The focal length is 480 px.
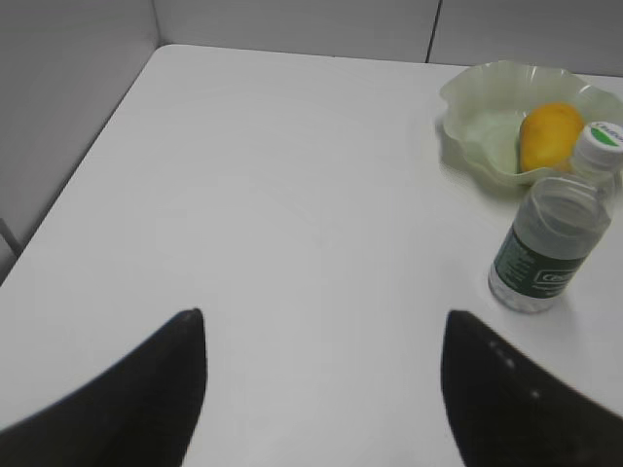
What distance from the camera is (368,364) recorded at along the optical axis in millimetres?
374

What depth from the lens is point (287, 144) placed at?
0.56 metres

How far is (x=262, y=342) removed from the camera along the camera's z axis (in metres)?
0.38

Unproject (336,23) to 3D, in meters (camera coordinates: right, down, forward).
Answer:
(0.035, -0.265, 0.661)

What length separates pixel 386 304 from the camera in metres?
0.41

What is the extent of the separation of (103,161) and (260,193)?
0.18 metres

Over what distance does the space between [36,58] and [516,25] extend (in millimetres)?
575

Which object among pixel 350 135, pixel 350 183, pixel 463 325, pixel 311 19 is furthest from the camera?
pixel 311 19

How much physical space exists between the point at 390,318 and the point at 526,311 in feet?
0.38

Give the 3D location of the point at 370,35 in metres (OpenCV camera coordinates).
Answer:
(0.083, -0.252, 0.670)

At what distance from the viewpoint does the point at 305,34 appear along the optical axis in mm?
676

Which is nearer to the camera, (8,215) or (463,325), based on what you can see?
(463,325)

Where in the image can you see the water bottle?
(554, 238)

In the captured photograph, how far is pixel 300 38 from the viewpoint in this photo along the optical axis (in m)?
0.68

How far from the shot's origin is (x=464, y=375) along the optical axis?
0.337ft

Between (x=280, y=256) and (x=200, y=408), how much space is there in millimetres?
328

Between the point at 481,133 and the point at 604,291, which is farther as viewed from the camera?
the point at 481,133

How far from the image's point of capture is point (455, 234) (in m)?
0.47
